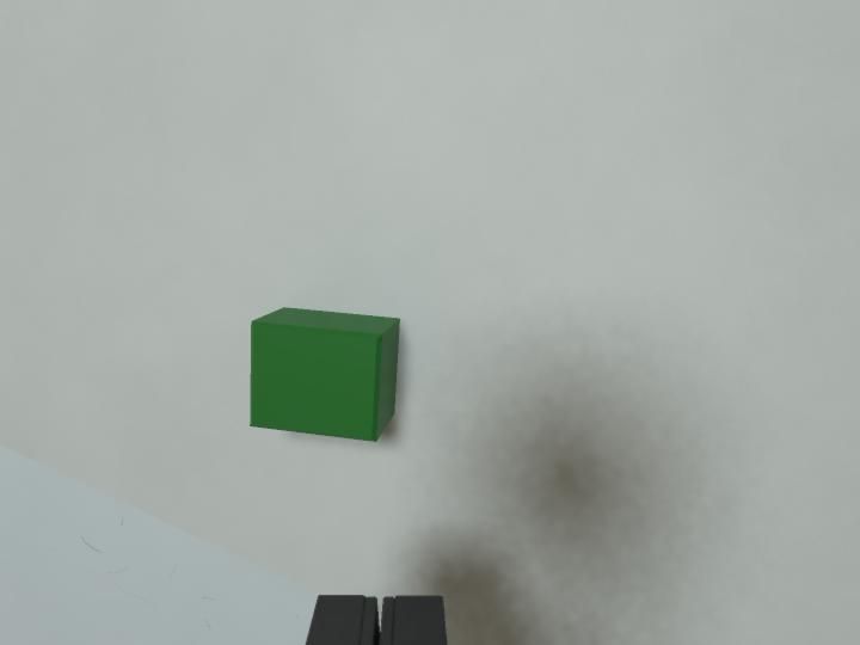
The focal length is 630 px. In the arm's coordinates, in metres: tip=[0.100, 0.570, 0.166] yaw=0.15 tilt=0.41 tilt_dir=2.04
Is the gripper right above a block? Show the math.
Block: at (324, 373)
Spot straight below the gripper: (437, 459)
Offset right in the picture ≈ -0.024 m
Offset up in the picture ≈ 0.030 m
Picture right, in the arm's axes = (cos(yaw), sin(yaw)) = (cos(0.15), sin(0.15)) = (0.989, 0.149)
Picture up, in the arm's axes = (-sin(yaw), cos(yaw)) = (-0.149, 0.989)
Move = offset right · picture right + offset up · picture up = -0.024 · (0.989, 0.149) + 0.030 · (-0.149, 0.989) = (-0.028, 0.026) m
Target = tip + move = (0.100, 0.570) + (-0.028, 0.026) = (0.072, 0.596) m
Length of the move = √((-0.028)² + 0.026²) = 0.038 m
Lined up (within 0.02 m)? 0.038 ≥ 0.02, so no
